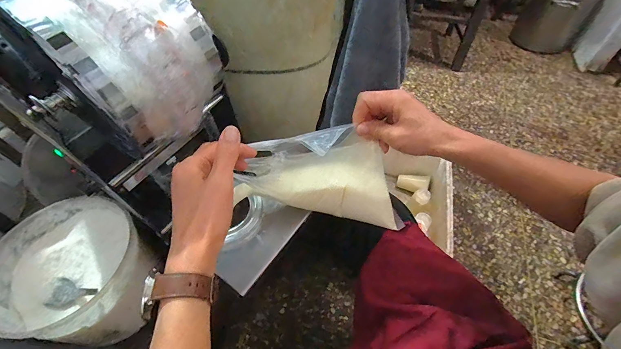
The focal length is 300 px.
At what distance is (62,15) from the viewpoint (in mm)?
239

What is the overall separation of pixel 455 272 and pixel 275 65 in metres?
0.532

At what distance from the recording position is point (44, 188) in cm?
59.4

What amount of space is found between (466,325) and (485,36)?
75.88 inches

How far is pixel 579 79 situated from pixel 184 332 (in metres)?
2.215

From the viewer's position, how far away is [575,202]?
15.10 inches

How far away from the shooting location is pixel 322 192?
1.558 feet

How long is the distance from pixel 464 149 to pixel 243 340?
2.633 feet

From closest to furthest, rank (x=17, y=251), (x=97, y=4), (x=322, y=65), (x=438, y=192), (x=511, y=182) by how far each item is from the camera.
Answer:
(x=97, y=4), (x=511, y=182), (x=17, y=251), (x=322, y=65), (x=438, y=192)

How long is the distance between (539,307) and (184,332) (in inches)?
43.45

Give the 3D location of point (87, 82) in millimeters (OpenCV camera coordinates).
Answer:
(-186, -77, 249)

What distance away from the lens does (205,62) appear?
12.46 inches

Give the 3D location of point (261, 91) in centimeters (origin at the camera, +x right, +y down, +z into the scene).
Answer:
(-11.3, -19.1, 68.3)

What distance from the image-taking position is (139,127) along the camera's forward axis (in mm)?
289

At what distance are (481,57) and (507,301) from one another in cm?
140.4

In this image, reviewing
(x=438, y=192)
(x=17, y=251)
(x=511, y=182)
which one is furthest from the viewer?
(x=438, y=192)

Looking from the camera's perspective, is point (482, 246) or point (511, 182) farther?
point (482, 246)

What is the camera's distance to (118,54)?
255mm

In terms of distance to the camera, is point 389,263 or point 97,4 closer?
point 97,4

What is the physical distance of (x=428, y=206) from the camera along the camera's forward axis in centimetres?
104.1

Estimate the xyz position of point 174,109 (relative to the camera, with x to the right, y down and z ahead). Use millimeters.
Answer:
(-141, -68, 307)

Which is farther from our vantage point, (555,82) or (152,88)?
(555,82)

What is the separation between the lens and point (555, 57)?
70.83 inches
